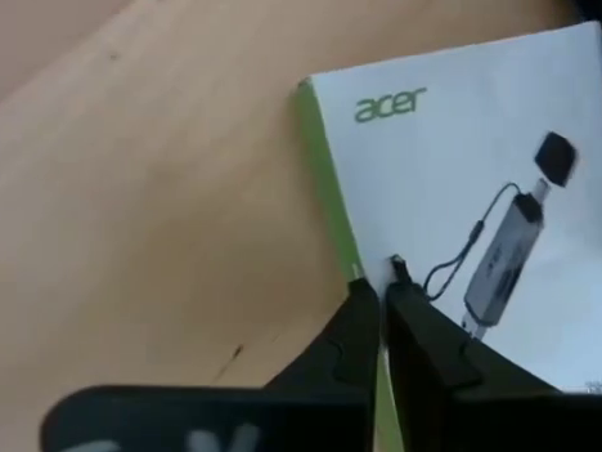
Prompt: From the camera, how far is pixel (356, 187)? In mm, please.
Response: 101 millimetres

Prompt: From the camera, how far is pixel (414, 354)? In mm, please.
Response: 71 millimetres

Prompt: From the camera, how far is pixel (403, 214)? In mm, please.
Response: 105 millimetres

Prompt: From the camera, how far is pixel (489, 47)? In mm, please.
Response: 110 millimetres

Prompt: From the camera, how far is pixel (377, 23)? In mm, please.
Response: 104 millimetres

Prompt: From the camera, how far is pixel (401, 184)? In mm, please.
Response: 105 millimetres

